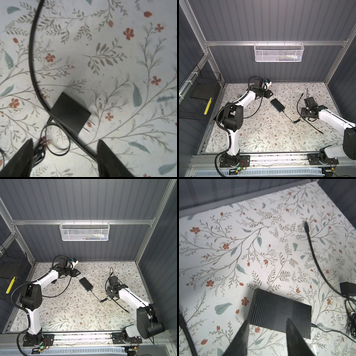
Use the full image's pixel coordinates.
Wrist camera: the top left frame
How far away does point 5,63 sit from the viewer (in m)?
0.143

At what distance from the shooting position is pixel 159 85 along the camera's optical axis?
0.186 meters

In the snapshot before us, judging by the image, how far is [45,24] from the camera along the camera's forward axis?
154 millimetres

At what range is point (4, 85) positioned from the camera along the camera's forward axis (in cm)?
14.3

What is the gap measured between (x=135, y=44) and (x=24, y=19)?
18.1 cm

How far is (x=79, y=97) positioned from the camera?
0.542 ft

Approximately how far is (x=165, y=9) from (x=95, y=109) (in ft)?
0.589

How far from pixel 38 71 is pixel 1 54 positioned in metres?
0.069

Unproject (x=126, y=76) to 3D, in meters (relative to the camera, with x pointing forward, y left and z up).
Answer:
(0.178, -0.057, 0.018)

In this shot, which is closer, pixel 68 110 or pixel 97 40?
pixel 68 110

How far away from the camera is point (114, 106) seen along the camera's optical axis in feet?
0.574

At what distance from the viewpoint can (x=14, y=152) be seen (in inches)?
5.79

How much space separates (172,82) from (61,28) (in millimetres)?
189

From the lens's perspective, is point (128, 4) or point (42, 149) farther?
point (128, 4)

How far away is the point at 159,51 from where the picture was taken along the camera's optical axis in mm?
186

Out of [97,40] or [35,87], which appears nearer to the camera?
[35,87]

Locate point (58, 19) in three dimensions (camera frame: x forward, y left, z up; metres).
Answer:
(0.158, 0.049, 0.104)
